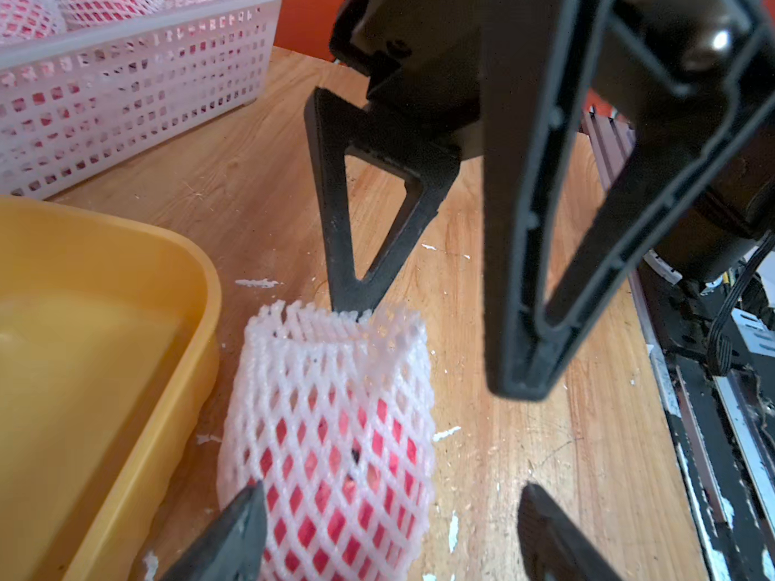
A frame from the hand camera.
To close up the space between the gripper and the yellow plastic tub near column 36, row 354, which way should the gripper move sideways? left
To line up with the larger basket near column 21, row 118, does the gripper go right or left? left
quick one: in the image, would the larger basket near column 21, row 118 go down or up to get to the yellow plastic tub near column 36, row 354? down
